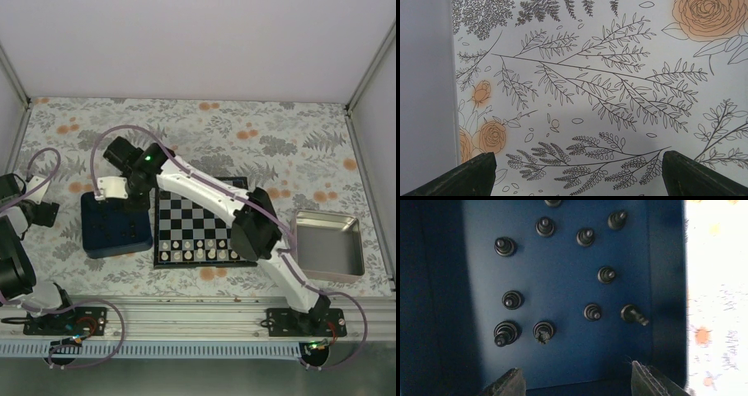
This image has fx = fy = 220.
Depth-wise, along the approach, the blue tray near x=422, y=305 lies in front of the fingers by 7 cm.
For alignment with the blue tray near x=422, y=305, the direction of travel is left.
